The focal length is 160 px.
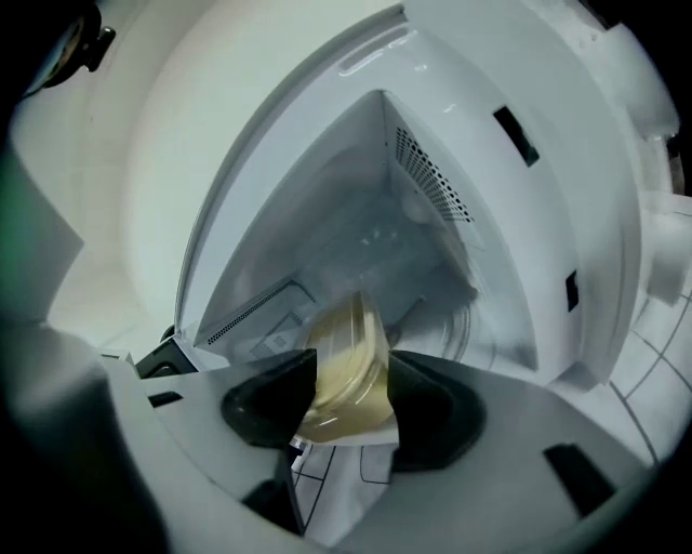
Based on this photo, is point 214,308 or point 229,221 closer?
point 229,221

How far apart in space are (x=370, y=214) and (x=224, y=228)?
0.263 meters

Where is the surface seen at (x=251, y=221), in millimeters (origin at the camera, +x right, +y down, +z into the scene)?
(-46, -25, 69)

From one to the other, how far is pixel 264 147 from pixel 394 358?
0.120 m

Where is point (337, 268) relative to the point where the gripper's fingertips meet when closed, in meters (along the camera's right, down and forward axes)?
(-0.016, -0.063, 0.250)

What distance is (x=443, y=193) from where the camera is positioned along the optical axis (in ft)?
0.235

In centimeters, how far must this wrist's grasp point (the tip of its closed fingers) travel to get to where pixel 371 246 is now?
24.4

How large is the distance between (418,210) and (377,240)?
0.549ft

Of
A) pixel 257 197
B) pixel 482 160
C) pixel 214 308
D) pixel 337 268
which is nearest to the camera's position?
pixel 482 160

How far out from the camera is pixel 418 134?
4.9 cm

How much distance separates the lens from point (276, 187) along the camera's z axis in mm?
61

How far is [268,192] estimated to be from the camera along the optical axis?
0.203ft

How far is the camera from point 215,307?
0.407 feet

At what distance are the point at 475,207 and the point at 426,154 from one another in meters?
0.030

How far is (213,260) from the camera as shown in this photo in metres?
0.084

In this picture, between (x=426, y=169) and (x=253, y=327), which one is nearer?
(x=426, y=169)

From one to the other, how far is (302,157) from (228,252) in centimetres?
6.4

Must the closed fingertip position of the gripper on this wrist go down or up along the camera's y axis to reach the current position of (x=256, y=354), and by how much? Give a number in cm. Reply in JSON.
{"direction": "down", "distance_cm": 8.0}

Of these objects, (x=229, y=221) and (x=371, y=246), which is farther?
(x=371, y=246)

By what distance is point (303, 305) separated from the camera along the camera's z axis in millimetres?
371

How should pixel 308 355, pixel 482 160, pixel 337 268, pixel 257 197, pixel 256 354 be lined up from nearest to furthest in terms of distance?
pixel 482 160 → pixel 257 197 → pixel 308 355 → pixel 256 354 → pixel 337 268

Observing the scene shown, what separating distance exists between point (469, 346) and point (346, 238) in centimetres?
27.4

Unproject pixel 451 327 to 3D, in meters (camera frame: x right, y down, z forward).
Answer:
(0.106, 0.056, 0.148)

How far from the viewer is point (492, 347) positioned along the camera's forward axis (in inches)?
3.89

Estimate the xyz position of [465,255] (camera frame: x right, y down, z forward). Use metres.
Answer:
(0.088, -0.013, 0.107)

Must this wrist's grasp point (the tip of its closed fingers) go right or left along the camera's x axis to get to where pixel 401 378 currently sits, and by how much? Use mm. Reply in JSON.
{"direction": "right", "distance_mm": 35}

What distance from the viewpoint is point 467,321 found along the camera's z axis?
13.8 centimetres
